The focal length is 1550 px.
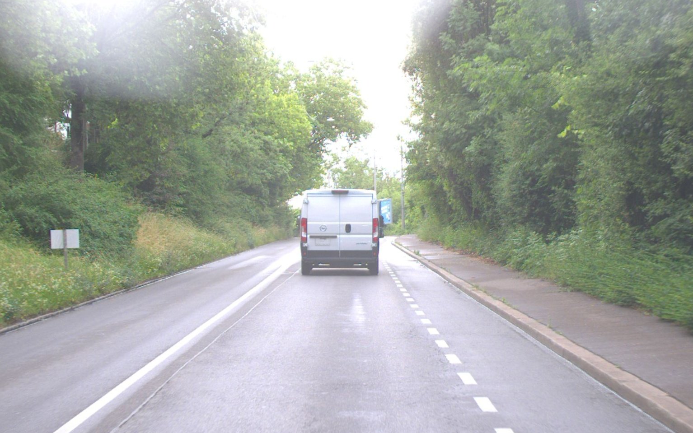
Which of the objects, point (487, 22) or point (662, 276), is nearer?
point (662, 276)

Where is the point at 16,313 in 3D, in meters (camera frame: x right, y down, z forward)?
(-5.10, 1.48, 23.95)

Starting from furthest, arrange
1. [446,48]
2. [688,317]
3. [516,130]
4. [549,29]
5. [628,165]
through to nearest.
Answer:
1. [446,48]
2. [516,130]
3. [549,29]
4. [628,165]
5. [688,317]

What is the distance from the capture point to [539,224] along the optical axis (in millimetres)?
40732

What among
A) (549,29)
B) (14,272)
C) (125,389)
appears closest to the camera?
(125,389)

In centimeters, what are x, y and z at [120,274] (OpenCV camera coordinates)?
(-501, 129, 3441)

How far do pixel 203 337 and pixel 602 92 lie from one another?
8.75 metres

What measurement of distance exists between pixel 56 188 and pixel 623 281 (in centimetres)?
1851

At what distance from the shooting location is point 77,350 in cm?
1906

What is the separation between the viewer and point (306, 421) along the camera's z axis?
1145 centimetres

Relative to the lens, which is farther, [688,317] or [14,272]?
[14,272]

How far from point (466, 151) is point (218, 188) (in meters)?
26.2

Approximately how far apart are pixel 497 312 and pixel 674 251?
3.04 m

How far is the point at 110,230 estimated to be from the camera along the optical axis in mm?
38248

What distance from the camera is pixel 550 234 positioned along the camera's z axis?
35.4 metres

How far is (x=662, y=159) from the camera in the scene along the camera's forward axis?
78.5ft

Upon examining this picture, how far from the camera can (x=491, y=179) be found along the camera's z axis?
48322 mm

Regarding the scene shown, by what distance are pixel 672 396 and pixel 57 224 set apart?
25.8 metres

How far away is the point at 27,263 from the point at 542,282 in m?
9.94

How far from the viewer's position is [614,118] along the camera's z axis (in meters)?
25.4

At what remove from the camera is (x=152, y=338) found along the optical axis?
797 inches

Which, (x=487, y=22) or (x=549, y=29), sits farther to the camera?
(x=487, y=22)

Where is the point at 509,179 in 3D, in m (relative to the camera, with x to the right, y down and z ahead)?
(4.61, -1.04, 43.68)
